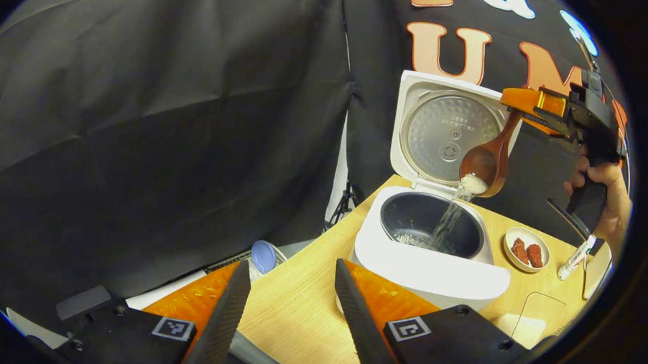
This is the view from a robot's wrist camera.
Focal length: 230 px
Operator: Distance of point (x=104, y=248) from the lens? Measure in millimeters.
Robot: Depth: 386 millimeters.
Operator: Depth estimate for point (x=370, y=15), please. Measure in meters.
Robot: The camera is 0.751 meters from point (x=370, y=15).
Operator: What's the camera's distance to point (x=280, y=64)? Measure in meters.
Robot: I'd say 0.619 meters.
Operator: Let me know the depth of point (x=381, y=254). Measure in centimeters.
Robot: Estimated at 25.0 centimeters.
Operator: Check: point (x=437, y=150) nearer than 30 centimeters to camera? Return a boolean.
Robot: False
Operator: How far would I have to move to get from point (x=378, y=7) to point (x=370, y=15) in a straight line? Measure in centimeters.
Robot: It's about 6.4 centimeters.
